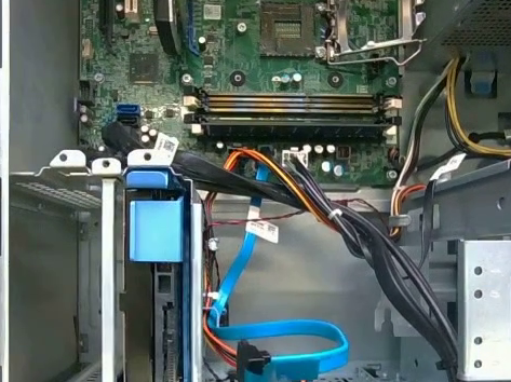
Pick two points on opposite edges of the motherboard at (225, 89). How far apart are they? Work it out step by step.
Physical size ≈ 24.1 cm
Edge pixels: (80, 89), (399, 89)
Apparent size = 399 − 80 = 319 px
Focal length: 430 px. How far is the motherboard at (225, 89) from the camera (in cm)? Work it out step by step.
Distance = focal length × physical size / apparent size = 430 × 24.1 / 319 = 32.5 cm
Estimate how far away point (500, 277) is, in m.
0.183
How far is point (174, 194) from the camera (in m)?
0.196
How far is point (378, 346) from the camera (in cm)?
34.3
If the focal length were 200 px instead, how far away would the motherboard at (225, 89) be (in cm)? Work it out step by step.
Distance = focal length × physical size / apparent size = 200 × 24.1 / 319 = 15.1 cm
